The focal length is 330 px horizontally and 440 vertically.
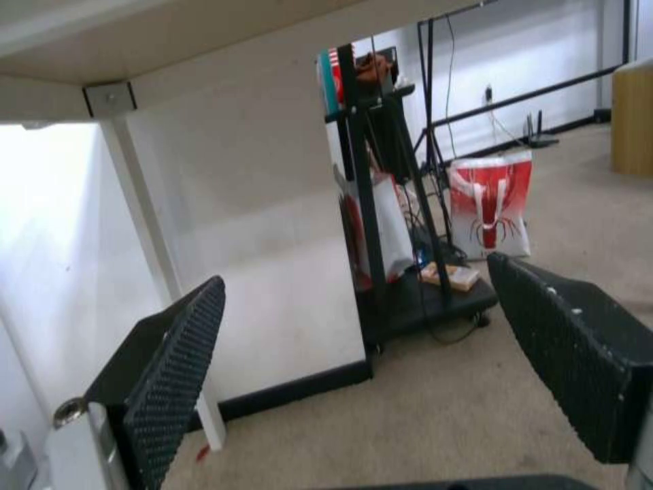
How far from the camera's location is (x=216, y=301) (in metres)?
0.117

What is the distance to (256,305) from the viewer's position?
2.911 feet

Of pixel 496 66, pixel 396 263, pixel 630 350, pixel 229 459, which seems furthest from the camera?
pixel 496 66

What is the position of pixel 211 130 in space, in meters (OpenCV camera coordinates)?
(-0.278, -0.215, 0.779)

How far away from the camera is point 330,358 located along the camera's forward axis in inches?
36.91

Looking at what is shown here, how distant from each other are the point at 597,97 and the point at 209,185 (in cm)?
343.9

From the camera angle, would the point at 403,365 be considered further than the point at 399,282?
No

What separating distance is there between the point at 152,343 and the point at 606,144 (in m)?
2.996

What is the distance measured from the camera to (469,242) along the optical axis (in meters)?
1.349

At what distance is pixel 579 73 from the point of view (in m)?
2.816

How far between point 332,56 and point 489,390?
763 millimetres

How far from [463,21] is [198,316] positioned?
3.155 meters

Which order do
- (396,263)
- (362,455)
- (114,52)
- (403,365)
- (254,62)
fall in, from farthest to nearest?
1. (396,263)
2. (403,365)
3. (362,455)
4. (254,62)
5. (114,52)

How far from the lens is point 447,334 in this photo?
3.372ft

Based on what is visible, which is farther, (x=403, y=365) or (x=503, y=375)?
(x=403, y=365)

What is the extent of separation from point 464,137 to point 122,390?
3.167 m

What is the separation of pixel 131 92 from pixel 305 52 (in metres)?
0.344

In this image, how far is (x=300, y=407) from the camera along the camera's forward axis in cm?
92.0

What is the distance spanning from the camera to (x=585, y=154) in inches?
87.60

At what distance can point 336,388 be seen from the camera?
948 mm

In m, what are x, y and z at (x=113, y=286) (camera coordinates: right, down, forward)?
(-0.557, 0.065, 0.850)

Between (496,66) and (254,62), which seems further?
(496,66)

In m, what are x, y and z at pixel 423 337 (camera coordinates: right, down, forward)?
(0.293, 0.200, 1.044)
